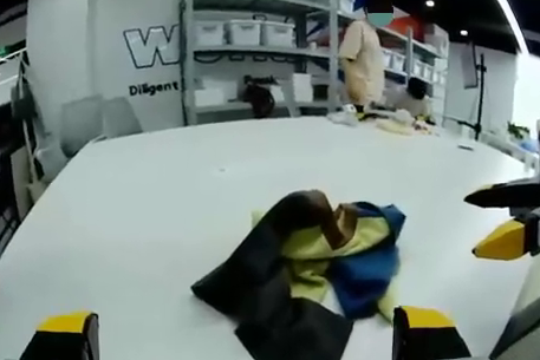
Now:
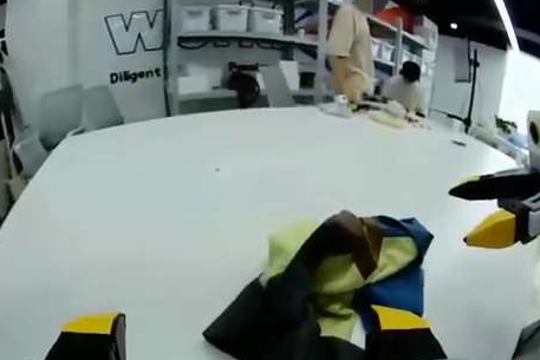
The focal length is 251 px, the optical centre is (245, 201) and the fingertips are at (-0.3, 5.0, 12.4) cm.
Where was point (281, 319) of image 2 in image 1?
[249, 275]
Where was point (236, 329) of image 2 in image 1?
[217, 283]
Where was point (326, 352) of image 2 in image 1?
[294, 309]
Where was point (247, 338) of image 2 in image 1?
[226, 292]
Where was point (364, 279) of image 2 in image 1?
[333, 249]
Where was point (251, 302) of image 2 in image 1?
[229, 262]
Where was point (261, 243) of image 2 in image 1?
[246, 220]
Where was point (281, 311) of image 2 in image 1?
[249, 267]
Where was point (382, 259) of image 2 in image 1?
[356, 236]
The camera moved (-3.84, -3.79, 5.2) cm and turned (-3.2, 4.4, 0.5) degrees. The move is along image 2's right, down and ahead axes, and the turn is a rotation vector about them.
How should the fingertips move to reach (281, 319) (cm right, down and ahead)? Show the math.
Match in image 1: (249, 275)
Lens distortion: too large to triangulate
Estimated depth ≈ 17.2 cm
Right of the camera ≈ 2.7 cm
Down from the camera ≈ 8.8 cm
Offset = (right, down, depth) - fingertips = (2.7, 8.8, 17.2) - (-0.3, 5.0, 12.4) = (3.0, 3.8, 4.8) cm
Between the fingers? no
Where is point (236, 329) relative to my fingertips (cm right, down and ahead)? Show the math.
Match in image 1: (217, 283)
Lens distortion: too large to triangulate
Estimated depth ≈ 18.4 cm
Right of the camera ≈ -0.7 cm
Down from the camera ≈ 10.4 cm
Offset = (right, down, depth) - fingertips = (-0.7, 10.4, 18.4) - (-0.3, 5.0, 12.4) = (-0.4, 5.4, 6.0) cm
Between the fingers? no
